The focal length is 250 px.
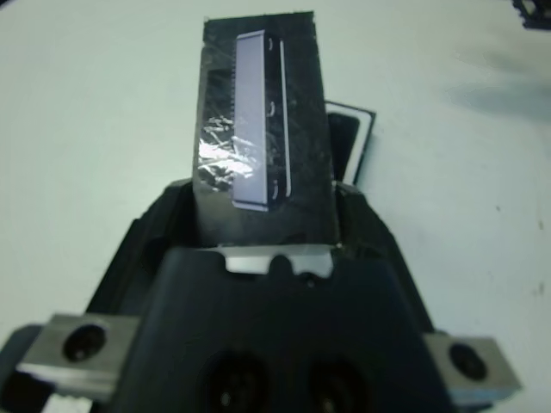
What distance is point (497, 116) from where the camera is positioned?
0.242 m

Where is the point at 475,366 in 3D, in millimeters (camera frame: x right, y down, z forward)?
(44, 32, 50)

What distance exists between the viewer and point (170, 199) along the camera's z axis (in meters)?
0.092

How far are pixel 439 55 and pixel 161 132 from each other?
0.313 metres

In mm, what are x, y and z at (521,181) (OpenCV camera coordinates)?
(226, -23, 215)

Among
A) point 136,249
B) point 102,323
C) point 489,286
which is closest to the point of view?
point 102,323

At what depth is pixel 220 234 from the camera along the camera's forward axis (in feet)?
0.314

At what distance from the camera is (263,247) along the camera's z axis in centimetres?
9.3

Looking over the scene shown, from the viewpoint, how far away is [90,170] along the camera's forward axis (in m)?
0.260

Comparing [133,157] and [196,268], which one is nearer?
[196,268]

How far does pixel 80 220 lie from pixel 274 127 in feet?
0.744

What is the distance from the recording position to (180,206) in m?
0.090

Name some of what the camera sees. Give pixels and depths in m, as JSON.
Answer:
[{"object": "lid", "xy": [259, 130], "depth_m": 0.104}]

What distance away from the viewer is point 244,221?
9.6cm

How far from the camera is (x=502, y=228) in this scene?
201 mm

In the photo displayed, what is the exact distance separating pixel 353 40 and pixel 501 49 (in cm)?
16.6

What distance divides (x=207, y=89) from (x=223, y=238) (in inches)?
2.65

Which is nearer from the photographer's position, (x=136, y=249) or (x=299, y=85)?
(x=136, y=249)
